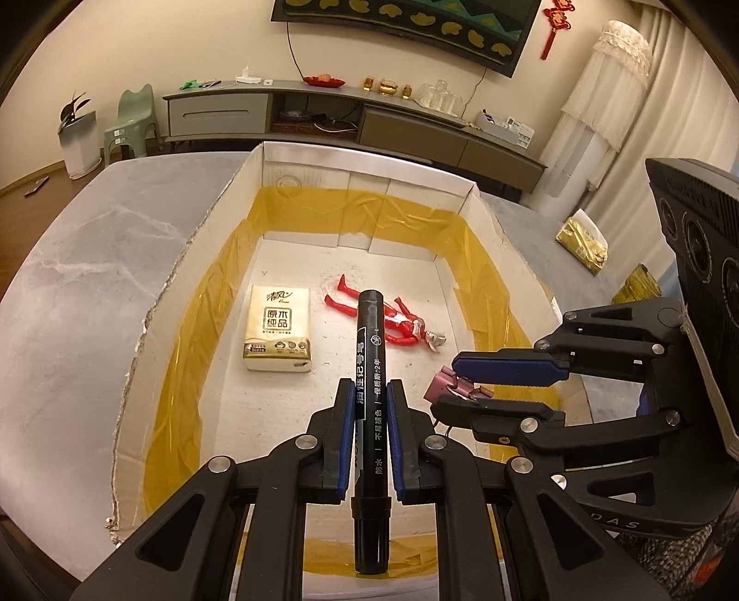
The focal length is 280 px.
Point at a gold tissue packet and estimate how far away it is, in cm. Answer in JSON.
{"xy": [278, 320], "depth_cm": 22.2}
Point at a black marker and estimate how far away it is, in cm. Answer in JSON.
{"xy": [370, 501], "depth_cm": 9.3}
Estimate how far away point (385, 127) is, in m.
1.223
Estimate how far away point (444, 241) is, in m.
0.322
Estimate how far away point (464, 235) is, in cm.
28.2
